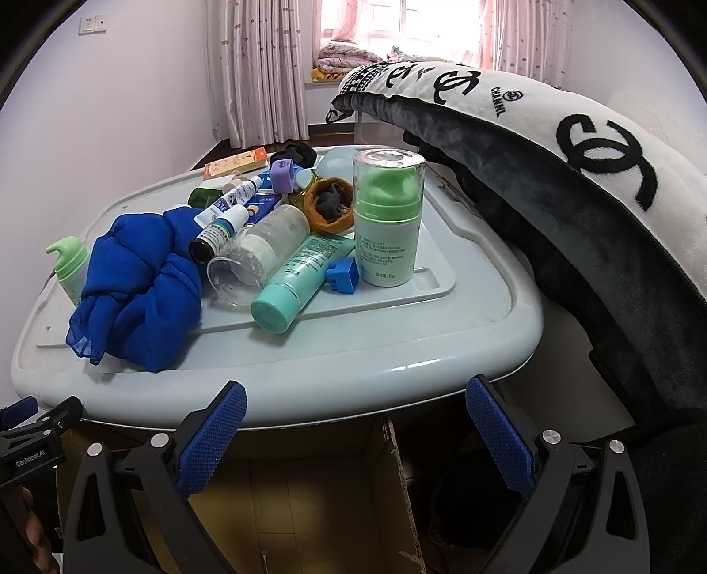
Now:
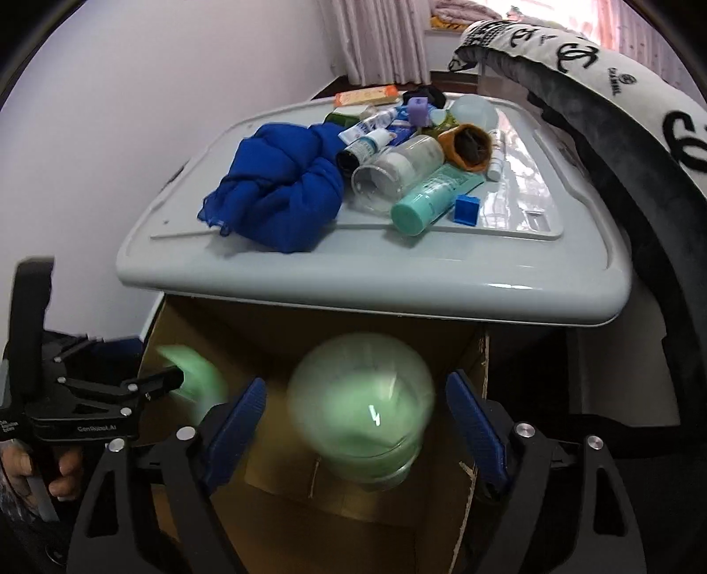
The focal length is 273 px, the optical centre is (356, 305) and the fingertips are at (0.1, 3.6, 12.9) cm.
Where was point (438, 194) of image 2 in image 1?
[301, 277]
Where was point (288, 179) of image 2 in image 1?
[142, 286]
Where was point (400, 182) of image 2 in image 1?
[257, 270]
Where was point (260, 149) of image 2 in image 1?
[111, 253]
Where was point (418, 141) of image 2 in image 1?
[278, 214]
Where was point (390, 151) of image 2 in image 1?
[247, 233]
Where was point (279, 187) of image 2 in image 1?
[134, 297]
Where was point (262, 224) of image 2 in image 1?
[124, 342]
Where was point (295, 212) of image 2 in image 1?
[152, 326]
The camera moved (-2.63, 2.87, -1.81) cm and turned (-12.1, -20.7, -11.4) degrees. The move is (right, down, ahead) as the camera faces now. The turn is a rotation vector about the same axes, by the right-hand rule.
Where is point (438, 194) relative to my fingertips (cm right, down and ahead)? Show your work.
In image 1: (301, 277)
Lens distortion: too large to triangulate
Depth ≈ 19.1 cm
Right of the camera ≈ 6.3 cm
Down from the camera ≈ -8.5 cm
From the fingertips = (right, down, depth) - fingertips = (6.3, -8.5, 19.1) - (0.1, 3.6, 12.9) = (6.2, -12.1, 6.2) cm
Between the fingers? no
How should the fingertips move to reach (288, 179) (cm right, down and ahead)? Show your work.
In image 1: (142, 286)
Lens distortion: too large to triangulate
Depth ≈ 19.3 cm
Right of the camera ≈ -5.3 cm
Down from the camera ≈ -9.8 cm
From the fingertips = (right, down, depth) - fingertips = (-5.3, -9.8, 19.3) - (0.1, 3.6, 12.9) = (-5.4, -13.4, 6.4) cm
Between the fingers? no
